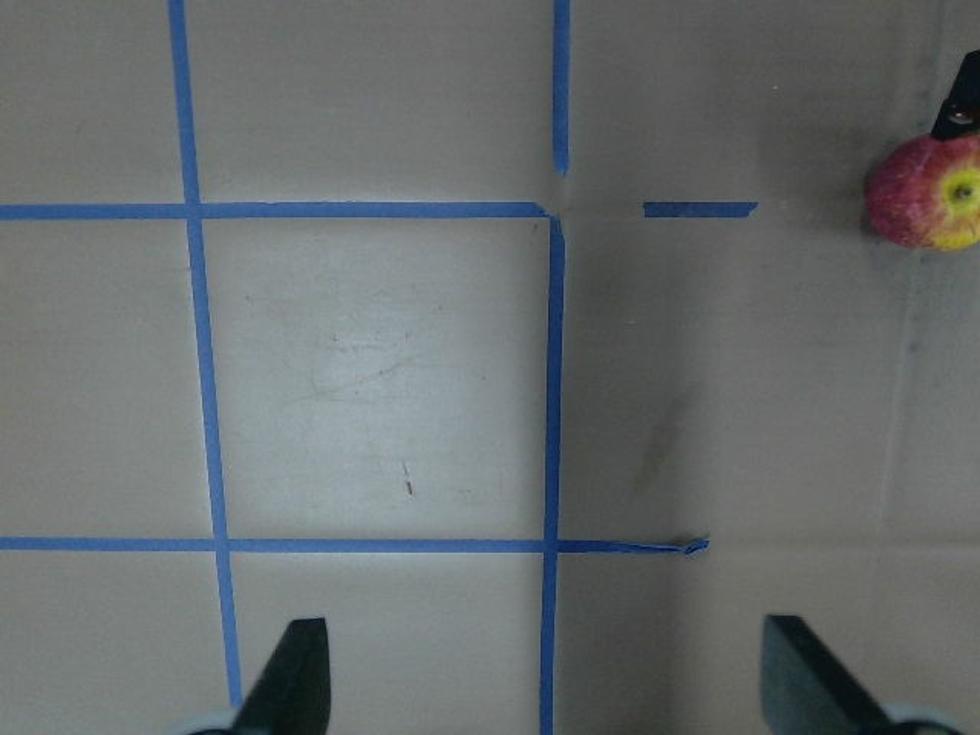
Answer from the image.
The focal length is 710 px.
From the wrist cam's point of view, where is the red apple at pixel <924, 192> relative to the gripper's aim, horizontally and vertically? 23.6 centimetres to the right, 13.4 centimetres up
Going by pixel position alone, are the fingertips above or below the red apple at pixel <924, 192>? below
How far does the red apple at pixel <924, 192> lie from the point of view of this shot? 40.9 centimetres
